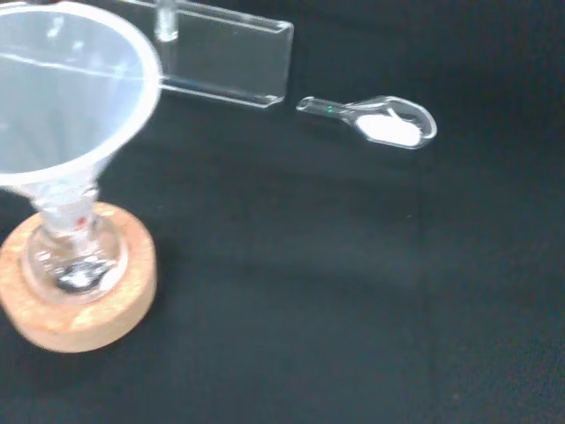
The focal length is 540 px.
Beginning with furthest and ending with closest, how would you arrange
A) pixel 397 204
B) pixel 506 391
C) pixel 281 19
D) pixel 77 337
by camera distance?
pixel 281 19 > pixel 397 204 > pixel 506 391 > pixel 77 337

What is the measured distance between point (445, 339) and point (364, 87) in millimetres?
221

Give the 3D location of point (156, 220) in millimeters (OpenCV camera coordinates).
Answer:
(-83, 5, 349)

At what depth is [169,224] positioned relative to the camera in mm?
349

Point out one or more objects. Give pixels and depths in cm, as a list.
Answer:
- weighing funnel (380, 120): 43.3 cm

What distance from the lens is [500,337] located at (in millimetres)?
346

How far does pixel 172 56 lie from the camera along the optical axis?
435 millimetres

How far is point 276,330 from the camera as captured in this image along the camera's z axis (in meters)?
0.321

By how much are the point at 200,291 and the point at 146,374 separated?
0.185 feet

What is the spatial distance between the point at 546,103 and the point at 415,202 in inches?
7.44

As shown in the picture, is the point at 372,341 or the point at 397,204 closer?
the point at 372,341

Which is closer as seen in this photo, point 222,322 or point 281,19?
point 222,322

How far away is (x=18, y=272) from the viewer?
0.271 meters

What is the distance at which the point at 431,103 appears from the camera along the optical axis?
1.498ft

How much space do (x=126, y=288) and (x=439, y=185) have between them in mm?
240

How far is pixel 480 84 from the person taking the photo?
48.3cm

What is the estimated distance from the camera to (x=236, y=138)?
1.307ft

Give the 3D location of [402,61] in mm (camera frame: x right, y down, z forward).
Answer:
(104, -135, 481)
